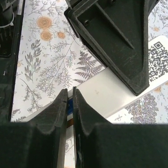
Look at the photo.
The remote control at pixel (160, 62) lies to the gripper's right.
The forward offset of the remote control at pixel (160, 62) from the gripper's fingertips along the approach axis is 1.2 centimetres.
